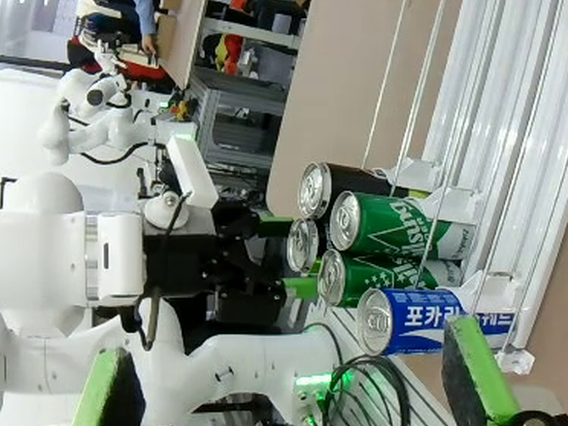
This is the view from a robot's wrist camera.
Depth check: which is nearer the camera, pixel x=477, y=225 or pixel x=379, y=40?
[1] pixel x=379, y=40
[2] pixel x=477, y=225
[2] pixel x=477, y=225
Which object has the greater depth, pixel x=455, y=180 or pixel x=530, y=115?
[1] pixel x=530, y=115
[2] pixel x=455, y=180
[2] pixel x=455, y=180
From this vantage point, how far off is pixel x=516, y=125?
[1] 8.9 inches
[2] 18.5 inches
[2] 18.5 inches
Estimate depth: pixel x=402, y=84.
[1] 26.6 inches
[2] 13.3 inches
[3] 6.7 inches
[1] 26.6 inches
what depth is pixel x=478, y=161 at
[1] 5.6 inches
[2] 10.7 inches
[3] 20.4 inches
[3] 20.4 inches
